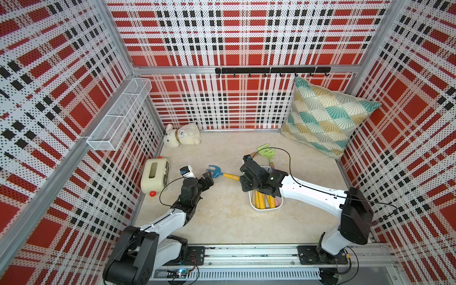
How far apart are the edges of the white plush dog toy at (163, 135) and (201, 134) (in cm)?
23.2
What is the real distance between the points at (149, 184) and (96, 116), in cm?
38.1
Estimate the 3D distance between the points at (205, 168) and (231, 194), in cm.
22.9
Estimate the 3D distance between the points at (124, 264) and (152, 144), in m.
0.858
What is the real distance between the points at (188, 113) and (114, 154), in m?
0.513
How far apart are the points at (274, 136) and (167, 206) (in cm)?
82.7
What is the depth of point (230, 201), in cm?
91.6
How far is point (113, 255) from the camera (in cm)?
41.8
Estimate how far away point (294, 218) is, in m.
0.856
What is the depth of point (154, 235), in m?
0.442
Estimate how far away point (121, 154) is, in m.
0.852
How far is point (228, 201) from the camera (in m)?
0.917
